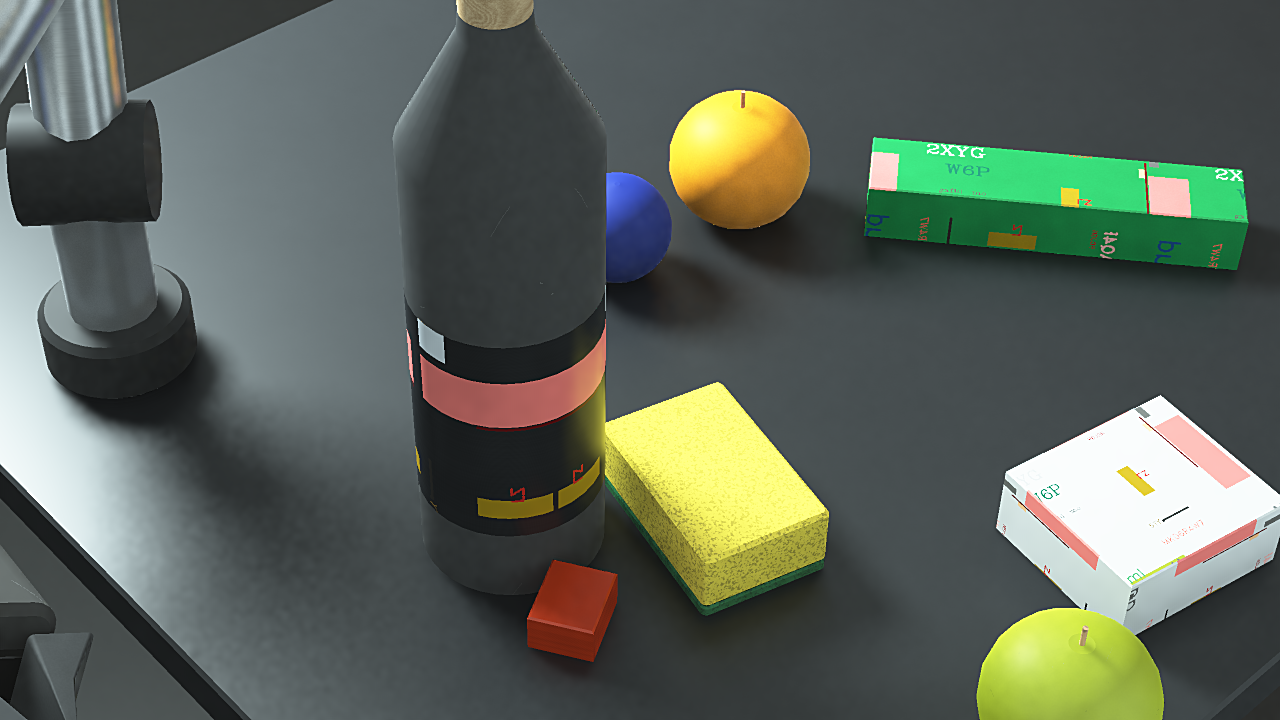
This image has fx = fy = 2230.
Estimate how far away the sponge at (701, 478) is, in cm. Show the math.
Actual size ~ 10.9 cm
Edges: (649, 407), (780, 584)
Size in the image = sqrt((780 - 649)**2 + (584 - 407)**2) = 220 px
Distance from the camera = focal length * actual size / size in the image = 2230 * 10.9 / 220 = 110.5 cm
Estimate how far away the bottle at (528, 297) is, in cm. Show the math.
Actual size ~ 8.6 cm
Edges: (404, 297), (605, 297)
Size in the image = 605 - 404 = 201 px
Distance from the camera = focal length * actual size / size in the image = 2230 * 8.6 / 201 = 95.4 cm
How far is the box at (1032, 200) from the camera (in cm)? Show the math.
Actual size ~ 20.5 cm
Edges: (868, 186), (1248, 220)
Size in the image = sqrt((1248 - 868)**2 + (220 - 186)**2) = 382 px
Distance from the camera = focal length * actual size / size in the image = 2230 * 20.5 / 382 = 119.7 cm
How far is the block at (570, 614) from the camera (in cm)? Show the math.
Actual size ~ 4.2 cm
Edges: (561, 654), (582, 566)
Size in the image = sqrt((582 - 561)**2 + (654 - 566)**2) = 90 px
Distance from the camera = focal length * actual size / size in the image = 2230 * 4.2 / 90 = 104.1 cm
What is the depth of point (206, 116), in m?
1.317
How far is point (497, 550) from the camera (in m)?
1.021
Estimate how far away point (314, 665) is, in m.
1.008
